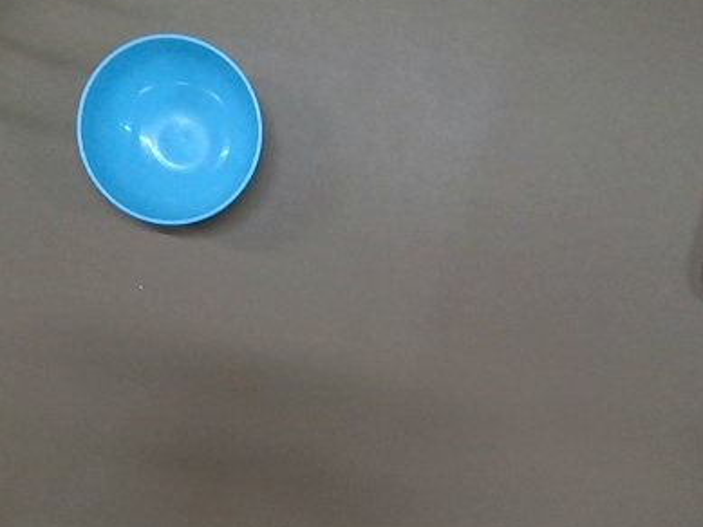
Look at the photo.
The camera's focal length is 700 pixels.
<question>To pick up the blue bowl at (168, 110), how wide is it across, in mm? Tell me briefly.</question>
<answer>The width of the blue bowl at (168, 110) is 134 mm.</answer>
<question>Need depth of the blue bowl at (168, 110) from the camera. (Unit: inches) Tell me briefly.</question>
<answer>Measured from the camera, the blue bowl at (168, 110) is 21.4 in away.</answer>
